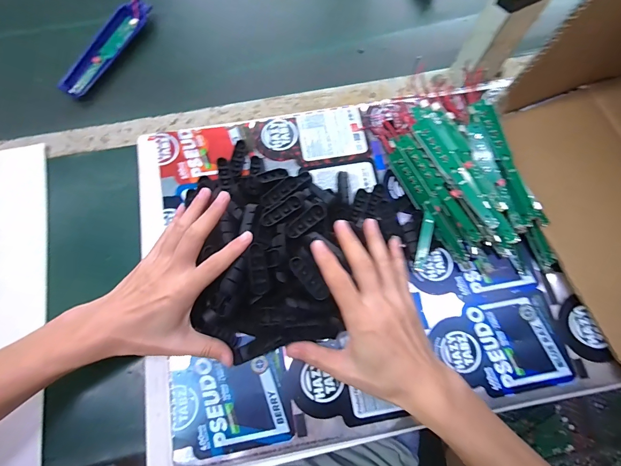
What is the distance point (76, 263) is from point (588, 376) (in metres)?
0.560

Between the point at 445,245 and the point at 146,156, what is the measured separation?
0.372 meters

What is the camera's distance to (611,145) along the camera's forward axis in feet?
1.411

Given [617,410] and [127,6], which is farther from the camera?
[617,410]

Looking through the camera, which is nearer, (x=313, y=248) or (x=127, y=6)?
(x=313, y=248)

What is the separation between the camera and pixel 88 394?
352mm

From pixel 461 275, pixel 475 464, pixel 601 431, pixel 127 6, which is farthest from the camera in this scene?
pixel 601 431

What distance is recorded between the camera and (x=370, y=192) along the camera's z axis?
406 millimetres

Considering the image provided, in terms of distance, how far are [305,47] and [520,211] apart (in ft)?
1.206

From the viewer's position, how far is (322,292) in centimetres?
33.1

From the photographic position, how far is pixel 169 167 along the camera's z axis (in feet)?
1.358

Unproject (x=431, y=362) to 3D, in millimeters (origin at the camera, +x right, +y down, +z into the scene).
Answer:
(108, 116, 307)

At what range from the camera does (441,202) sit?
38.6 cm

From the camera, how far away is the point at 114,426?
13.60 inches

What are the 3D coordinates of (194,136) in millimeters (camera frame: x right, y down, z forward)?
(-143, -119, 423)

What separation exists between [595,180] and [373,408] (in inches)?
16.24

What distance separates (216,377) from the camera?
348 mm

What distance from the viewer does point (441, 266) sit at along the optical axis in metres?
0.387

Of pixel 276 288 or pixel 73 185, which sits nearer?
pixel 276 288

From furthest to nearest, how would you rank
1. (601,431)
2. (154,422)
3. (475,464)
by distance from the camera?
(601,431) → (154,422) → (475,464)

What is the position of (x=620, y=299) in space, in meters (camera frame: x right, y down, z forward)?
(0.419, 0.090, 0.465)

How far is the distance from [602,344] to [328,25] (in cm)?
54.0

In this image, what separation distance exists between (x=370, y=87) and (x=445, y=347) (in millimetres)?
342
